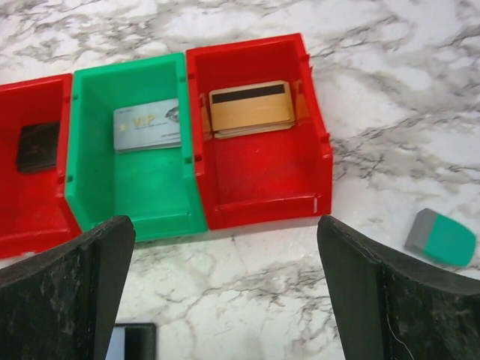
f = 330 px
How far is it, along the gripper's heading, from the fingertips to the green bin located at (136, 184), in millimetres? Answer in a sentence.
Answer:
The approach depth from the fingertips to the green bin is about 156 mm.
Please report the left/right offset of the green bin from the gripper. I need it in millimetres. Answer in a sentence.
Answer:
Lining my fingers up with the green bin takes a sideways move of 107 mm left.
